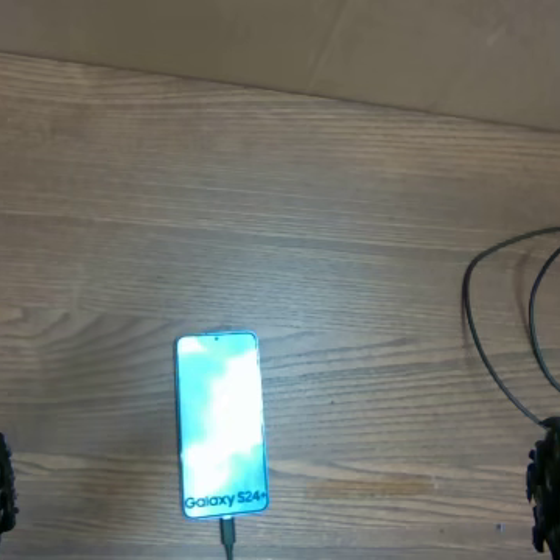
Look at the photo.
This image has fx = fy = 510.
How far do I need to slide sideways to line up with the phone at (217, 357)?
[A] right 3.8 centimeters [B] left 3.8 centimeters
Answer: B
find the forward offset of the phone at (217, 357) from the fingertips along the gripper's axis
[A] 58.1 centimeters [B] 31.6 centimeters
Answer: B
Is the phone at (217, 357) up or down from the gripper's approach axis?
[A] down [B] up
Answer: A
